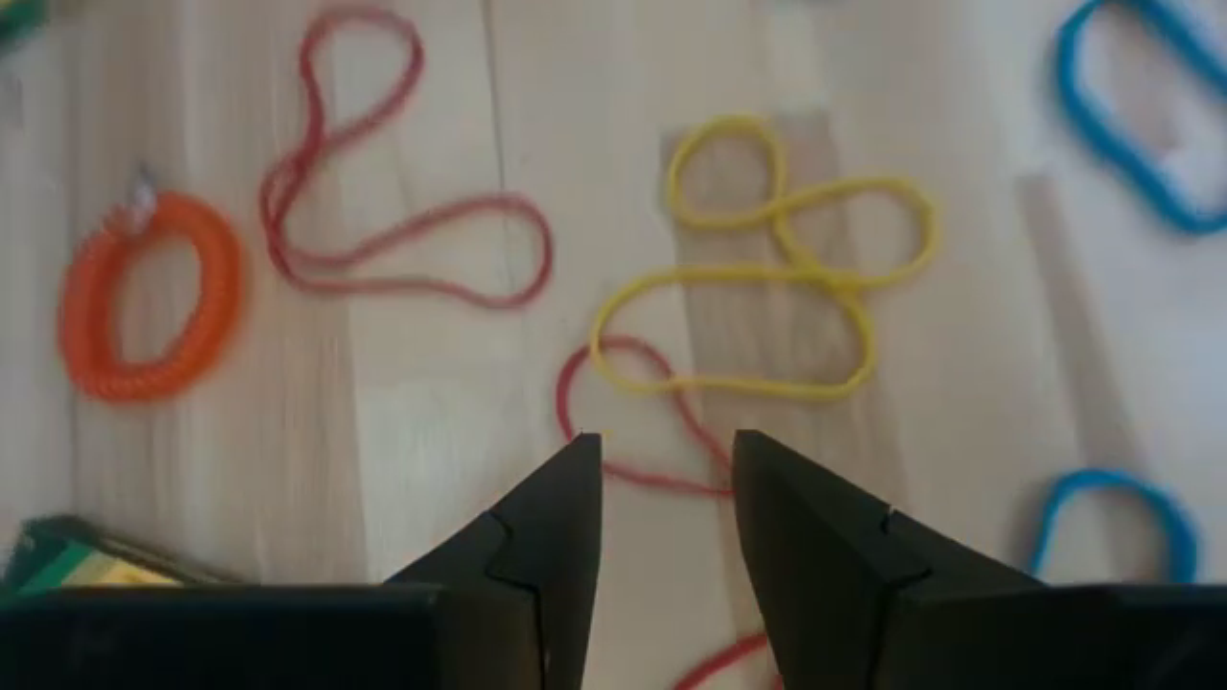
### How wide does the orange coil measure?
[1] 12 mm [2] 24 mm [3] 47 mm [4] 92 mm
[3] 47 mm

